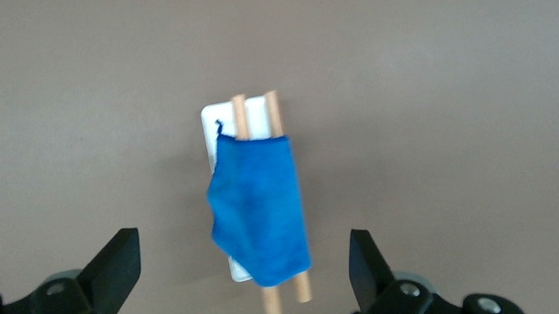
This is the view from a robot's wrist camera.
Would a 0.1 metres advance of the TCP along its approach vector fall short of the cloth seen at (252, 194)? (yes/no)
Answer:
Yes.
Sighting down the gripper, is the cloth seen at (252, 194) within 0.05 metres of that line? (yes/no)
Answer:
Yes.
